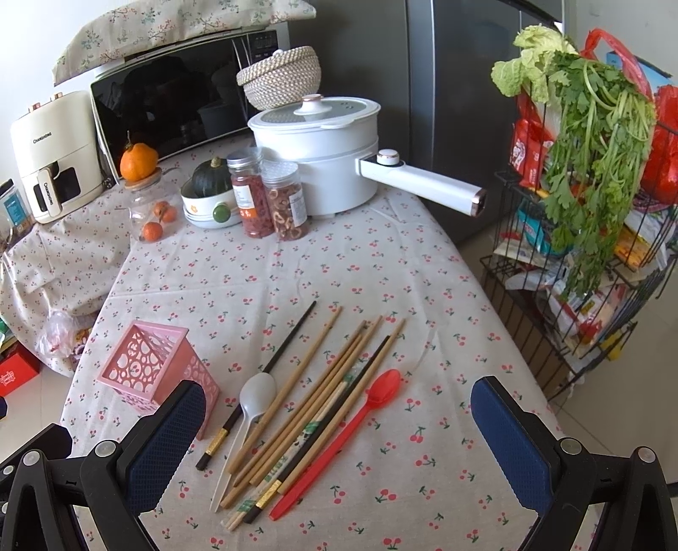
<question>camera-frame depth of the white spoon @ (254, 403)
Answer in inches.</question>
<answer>Its depth is about 11.5 inches.</answer>
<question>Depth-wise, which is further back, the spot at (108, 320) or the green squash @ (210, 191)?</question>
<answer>Looks like the green squash @ (210, 191).</answer>
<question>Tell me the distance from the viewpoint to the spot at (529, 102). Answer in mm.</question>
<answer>343 millimetres, roughly.</answer>
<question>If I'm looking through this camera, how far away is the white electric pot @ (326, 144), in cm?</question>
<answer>That's 45.3 centimetres.</answer>
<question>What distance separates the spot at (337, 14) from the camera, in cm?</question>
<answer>Roughly 60.4 centimetres from the viewpoint.</answer>
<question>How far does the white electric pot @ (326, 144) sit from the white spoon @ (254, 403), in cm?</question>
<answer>They're about 37.8 centimetres apart.</answer>
